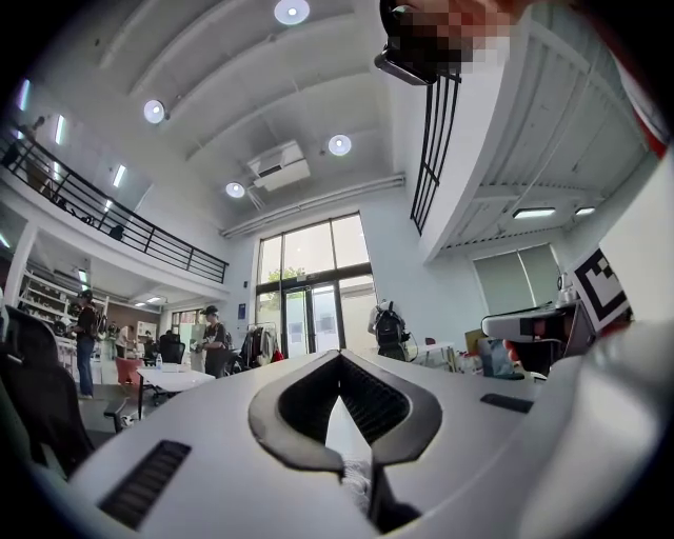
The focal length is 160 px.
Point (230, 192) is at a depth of 3.69 m.
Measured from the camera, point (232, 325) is 4.27 m away.
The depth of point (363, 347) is 3.67 m.
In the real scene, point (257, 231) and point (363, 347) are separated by 5.05 m, point to point.
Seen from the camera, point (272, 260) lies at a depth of 4.99 m.
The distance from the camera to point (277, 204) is 4.99 m.
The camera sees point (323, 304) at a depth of 4.21 m.
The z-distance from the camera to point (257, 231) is 5.16 m.
